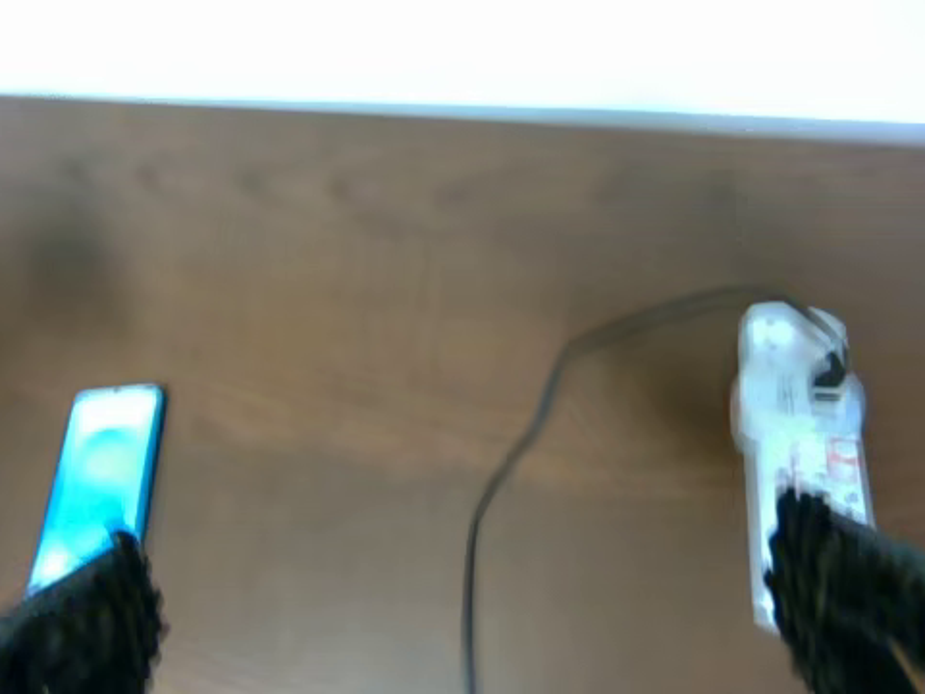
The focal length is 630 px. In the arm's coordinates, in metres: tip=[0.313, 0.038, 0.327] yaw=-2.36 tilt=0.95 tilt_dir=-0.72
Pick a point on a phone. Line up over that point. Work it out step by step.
Phone: pixel (105, 473)
Where the gripper would land: (492, 668)
Offset right in the picture ~ -0.285 m
Offset up in the picture ~ 0.126 m
Picture right, in the arm's axes = (cos(yaw), sin(yaw)) = (cos(-2.36), sin(-2.36)) = (-0.710, -0.704)
Picture up, in the arm's axes = (-sin(yaw), cos(yaw)) = (0.704, -0.710)
Move = offset right * picture right + offset up * picture up = -0.285 * (-0.710, -0.704) + 0.126 * (0.704, -0.710) = (0.291, 0.111) m
Goal = tip + move = (0.313, 0.038) + (0.291, 0.111) = (0.604, 0.149) m
Length of the move = sqrt(0.291**2 + 0.111**2) = 0.311 m
Lined up to begin with (within 0.02 m)? 0.311 >= 0.02, so no
